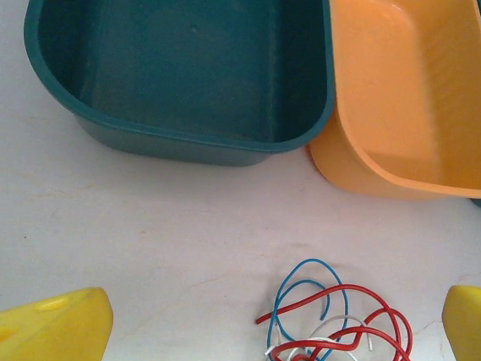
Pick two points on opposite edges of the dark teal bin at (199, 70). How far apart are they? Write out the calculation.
Real span ≈ 15.9 cm
Edge pixels: (35, 71), (332, 71)
Apparent span = 332 - 35 = 297 px
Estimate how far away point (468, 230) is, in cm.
31.2
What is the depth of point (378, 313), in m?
0.239
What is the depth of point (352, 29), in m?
0.325
